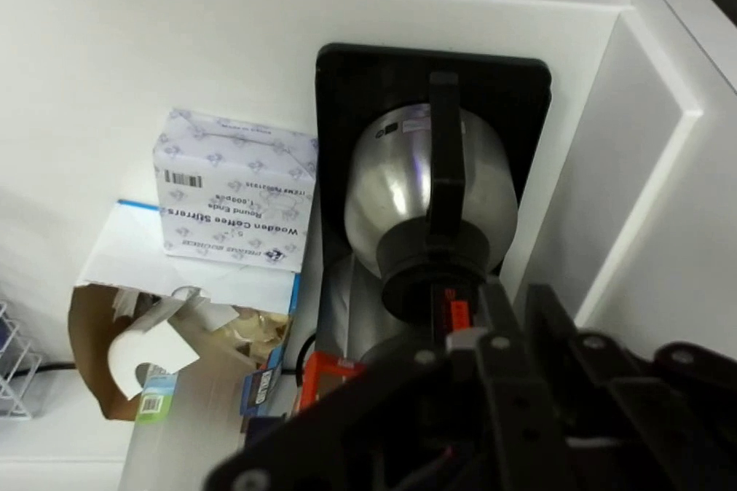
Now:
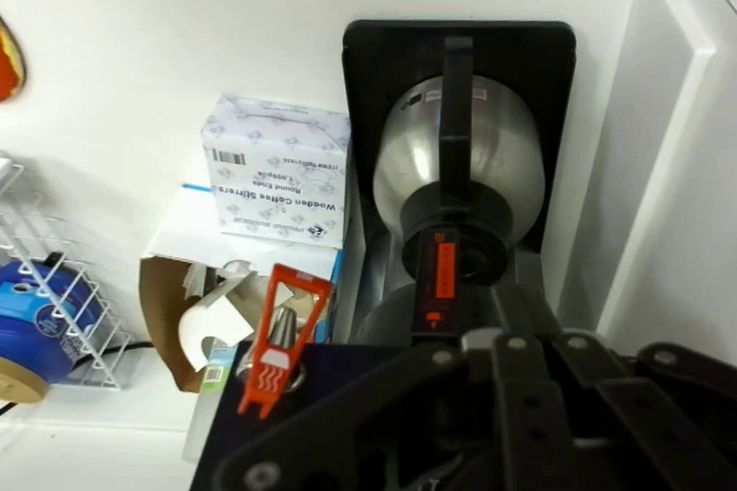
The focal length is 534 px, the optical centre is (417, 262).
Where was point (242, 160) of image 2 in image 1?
[198, 183]
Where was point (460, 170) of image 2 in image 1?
[452, 212]
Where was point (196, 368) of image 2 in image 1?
[129, 397]
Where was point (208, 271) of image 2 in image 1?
[146, 293]
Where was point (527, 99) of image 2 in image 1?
[499, 130]
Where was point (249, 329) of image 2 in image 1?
[194, 356]
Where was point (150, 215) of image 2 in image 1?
[75, 230]
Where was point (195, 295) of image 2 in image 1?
[124, 315]
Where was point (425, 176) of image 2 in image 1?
[404, 211]
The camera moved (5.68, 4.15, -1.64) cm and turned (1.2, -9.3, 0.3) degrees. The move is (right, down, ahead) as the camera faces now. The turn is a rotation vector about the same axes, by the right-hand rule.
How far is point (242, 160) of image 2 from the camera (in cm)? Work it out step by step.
Same point in image 1: (198, 183)
Lens distortion: small
With the camera's turn undone = (198, 183) rotated by (-1.2, 9.3, -0.3) degrees = (294, 199)
Disparity in x = 294 − 242 = 52 px
Pixels from centre = 294 − 417 = -123 px
Depth = (focal length × move right − pixels from centre × move ahead) / disparity = (534 × 5.68 − (-123) × (-1.64)) / 52 = (3033.12 − 201.72) / 52 = 2831.4 / 52 = 54.5 cm
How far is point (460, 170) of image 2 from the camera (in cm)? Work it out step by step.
Same point in image 1: (452, 212)
Lens distortion: small
With the camera's turn undone = (452, 212) rotated by (-1.2, 9.3, -0.3) degrees = (540, 222)
Disparity in x = 540 − 460 = 80 px
Pixels from centre = 540 − 417 = 123 px
Depth = (focal length × move right − pixels from centre × move ahead) / disparity = (534 × 5.68 − 123 × (-1.64)) / 80 = (3033.12 − (-201.72)) / 80 = 3234.84 / 80 = 40.4 cm
